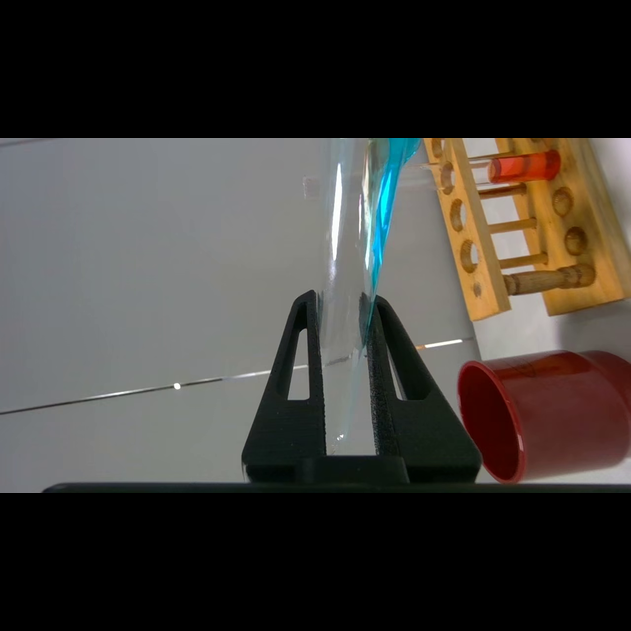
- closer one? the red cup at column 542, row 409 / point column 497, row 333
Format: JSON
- {"result": "red cup at column 542, row 409"}
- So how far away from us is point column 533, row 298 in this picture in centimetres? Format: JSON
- {"result_cm": 28.4}
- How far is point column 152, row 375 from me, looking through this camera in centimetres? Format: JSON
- {"result_cm": 42.9}
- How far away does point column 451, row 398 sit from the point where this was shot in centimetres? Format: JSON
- {"result_cm": 40.0}
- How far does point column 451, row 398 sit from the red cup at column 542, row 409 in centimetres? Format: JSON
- {"result_cm": 22.4}
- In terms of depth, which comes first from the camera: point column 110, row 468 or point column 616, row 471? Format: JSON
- {"result": "point column 616, row 471"}
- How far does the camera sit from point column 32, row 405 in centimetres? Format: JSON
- {"result_cm": 43.0}
